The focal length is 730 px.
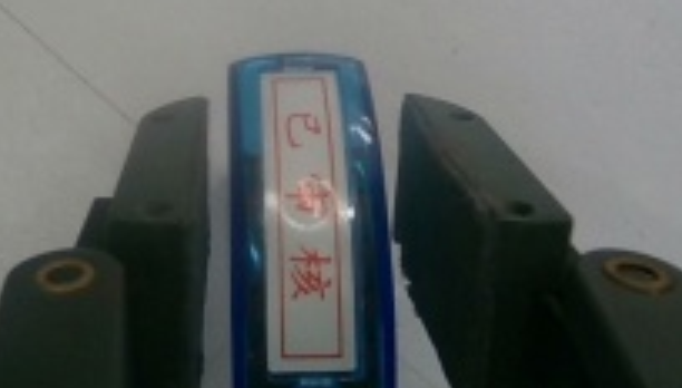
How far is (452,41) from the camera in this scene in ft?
0.541

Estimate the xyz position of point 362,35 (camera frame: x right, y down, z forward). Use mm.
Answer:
(5, -36, 163)

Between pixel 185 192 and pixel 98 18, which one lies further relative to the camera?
pixel 98 18

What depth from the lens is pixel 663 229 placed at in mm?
157

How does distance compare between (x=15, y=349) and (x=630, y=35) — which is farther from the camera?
(x=630, y=35)

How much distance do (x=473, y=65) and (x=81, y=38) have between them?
8.8cm

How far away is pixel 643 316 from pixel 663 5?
12.6 centimetres

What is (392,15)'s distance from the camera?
165 millimetres

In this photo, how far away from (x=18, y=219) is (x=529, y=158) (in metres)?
0.106

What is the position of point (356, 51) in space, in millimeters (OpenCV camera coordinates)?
(3, -32, 162)

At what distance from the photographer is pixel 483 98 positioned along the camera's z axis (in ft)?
0.530

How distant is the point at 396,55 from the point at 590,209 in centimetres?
5.1

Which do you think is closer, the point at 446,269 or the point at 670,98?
the point at 446,269

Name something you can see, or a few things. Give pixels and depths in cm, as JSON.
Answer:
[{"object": "blue stamp", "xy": [309, 225], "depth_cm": 8.4}]

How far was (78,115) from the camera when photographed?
0.493 feet

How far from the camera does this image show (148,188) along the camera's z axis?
0.079 metres

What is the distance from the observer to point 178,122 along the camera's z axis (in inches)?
3.81

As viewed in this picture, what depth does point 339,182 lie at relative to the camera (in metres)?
0.086
